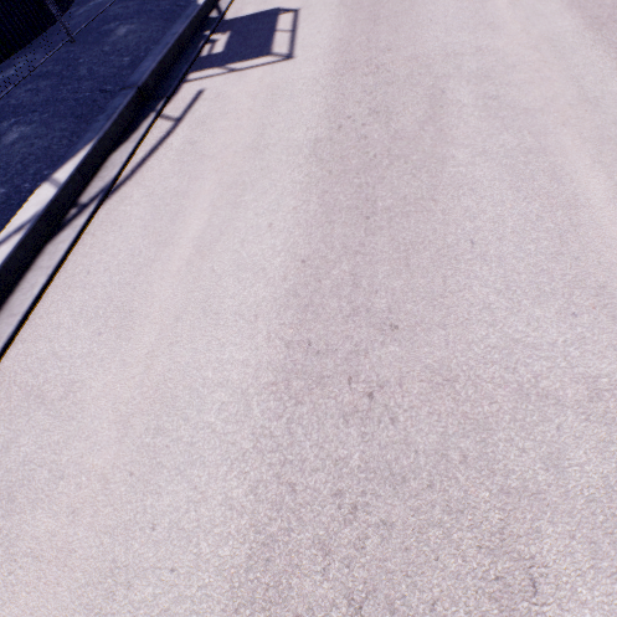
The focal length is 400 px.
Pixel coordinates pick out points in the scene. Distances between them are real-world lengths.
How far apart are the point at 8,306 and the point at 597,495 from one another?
5.00 metres

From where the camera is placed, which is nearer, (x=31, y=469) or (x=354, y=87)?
(x=31, y=469)

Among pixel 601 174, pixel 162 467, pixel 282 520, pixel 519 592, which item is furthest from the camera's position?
pixel 601 174

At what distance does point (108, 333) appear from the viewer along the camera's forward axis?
356cm

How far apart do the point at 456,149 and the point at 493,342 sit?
92.9 inches

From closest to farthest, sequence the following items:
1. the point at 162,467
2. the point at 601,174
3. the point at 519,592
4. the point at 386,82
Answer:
the point at 519,592 < the point at 162,467 < the point at 601,174 < the point at 386,82

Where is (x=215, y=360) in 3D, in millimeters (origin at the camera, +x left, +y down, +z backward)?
(720, 412, -3108)

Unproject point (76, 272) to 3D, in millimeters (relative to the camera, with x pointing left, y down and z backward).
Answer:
(2409, -366, -4228)

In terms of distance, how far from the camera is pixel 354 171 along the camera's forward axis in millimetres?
4245

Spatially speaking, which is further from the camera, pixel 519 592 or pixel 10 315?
pixel 10 315

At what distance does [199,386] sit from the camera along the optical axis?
9.81 feet

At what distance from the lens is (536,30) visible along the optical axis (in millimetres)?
5318

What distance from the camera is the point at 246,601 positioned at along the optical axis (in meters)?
2.07

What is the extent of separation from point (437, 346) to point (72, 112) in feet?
25.1

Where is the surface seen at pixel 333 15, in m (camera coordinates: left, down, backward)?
(-0.47, -5.30, -7.37)

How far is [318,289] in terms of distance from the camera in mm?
3326

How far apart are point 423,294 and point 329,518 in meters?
1.72

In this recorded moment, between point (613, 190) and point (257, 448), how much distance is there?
353 centimetres

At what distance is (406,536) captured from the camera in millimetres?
2083

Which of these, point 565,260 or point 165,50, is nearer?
point 565,260

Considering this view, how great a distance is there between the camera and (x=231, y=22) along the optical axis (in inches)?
331

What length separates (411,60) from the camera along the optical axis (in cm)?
558

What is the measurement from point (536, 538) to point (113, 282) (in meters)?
3.96
